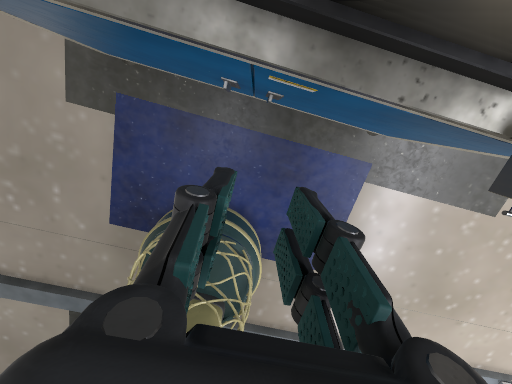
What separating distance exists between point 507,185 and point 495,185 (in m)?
0.012

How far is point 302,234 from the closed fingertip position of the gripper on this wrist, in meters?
0.029

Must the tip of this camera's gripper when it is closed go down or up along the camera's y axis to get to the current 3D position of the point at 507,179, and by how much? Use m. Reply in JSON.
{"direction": "up", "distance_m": 0.035}

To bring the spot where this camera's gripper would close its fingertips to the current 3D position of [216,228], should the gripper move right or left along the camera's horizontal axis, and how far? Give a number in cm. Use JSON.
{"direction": "left", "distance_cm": 1.8}

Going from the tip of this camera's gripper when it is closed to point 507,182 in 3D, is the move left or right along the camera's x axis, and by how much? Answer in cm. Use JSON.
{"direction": "right", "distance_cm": 29.0}

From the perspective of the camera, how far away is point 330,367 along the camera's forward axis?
1.48 inches

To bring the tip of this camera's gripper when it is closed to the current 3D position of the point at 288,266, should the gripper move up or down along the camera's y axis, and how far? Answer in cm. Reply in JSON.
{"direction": "down", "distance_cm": 1.9}

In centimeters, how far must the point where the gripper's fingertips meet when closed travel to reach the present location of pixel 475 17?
21.3

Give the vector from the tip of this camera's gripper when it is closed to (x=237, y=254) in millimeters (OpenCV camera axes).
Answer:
(-69, 212, 694)

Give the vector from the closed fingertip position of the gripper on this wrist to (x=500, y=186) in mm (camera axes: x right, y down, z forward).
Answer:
(289, -27, 133)

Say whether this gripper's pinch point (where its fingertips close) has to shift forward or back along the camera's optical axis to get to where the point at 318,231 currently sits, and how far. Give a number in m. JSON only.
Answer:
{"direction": "back", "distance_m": 0.030}

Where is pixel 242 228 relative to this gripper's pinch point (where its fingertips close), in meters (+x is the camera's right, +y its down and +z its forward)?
(-0.060, 0.141, 0.846)

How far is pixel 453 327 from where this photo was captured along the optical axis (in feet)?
4.416

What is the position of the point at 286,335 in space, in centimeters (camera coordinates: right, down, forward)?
(18.2, 85.8, 131.8)

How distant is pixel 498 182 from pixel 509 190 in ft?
0.052

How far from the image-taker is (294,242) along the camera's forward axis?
0.430 ft

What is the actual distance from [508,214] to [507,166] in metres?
0.057

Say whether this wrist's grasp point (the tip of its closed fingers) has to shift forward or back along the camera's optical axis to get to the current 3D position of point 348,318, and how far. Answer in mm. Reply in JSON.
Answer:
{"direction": "back", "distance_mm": 63}

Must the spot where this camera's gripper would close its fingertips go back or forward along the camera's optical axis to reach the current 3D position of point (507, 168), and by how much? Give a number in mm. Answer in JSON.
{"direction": "forward", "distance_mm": 131}

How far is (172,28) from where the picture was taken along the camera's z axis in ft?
0.711
